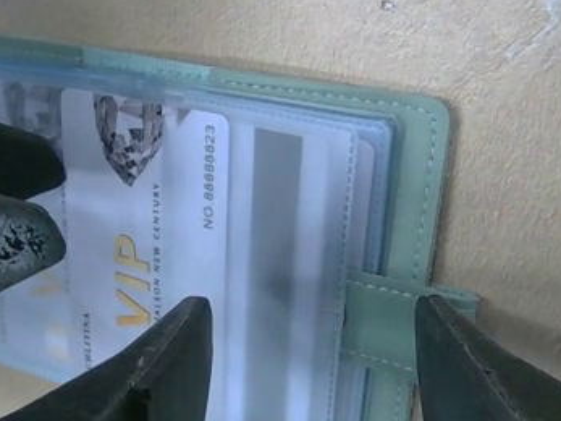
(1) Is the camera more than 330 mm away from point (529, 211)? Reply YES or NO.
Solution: NO
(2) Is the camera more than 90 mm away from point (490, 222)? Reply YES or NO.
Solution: YES
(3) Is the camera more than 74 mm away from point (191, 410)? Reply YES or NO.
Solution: YES
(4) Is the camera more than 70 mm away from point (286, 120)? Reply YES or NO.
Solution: YES
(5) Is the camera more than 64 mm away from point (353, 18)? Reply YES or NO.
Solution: YES
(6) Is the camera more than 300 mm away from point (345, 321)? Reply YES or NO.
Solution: NO
